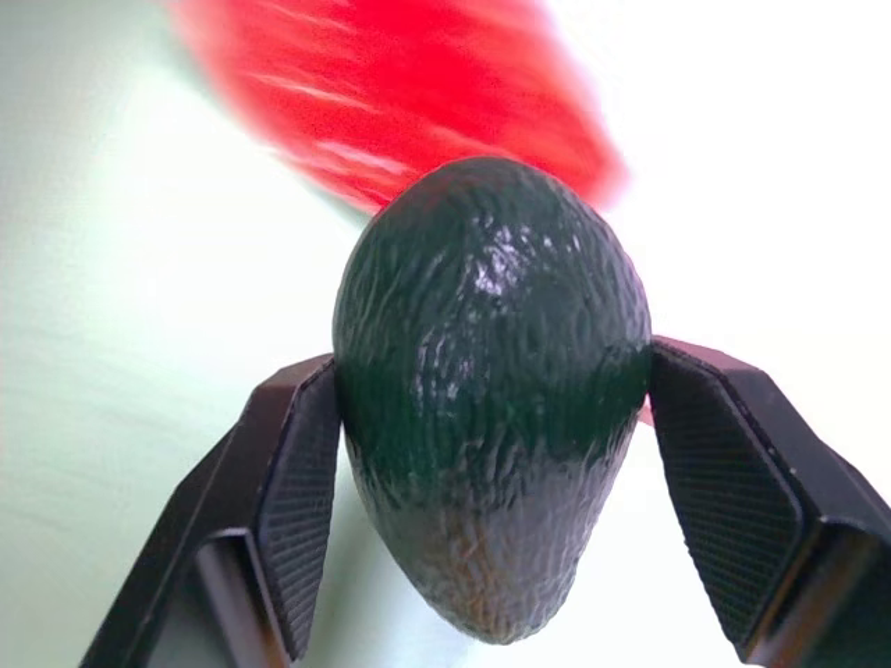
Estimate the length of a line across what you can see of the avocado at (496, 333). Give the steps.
True size: about 6.7 cm
Opposite edges: (400, 566), (559, 182)
Apparent size = sqrt((559 - 400)^2 + (566 - 182)^2) = 416 px
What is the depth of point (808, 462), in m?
0.062
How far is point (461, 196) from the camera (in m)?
0.078
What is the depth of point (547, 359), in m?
0.072
